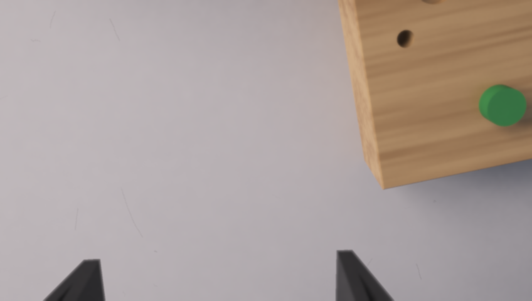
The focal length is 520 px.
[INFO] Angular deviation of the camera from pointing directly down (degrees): 18 degrees
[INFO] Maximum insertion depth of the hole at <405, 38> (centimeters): 1 centimetre
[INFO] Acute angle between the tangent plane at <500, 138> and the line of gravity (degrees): 90 degrees
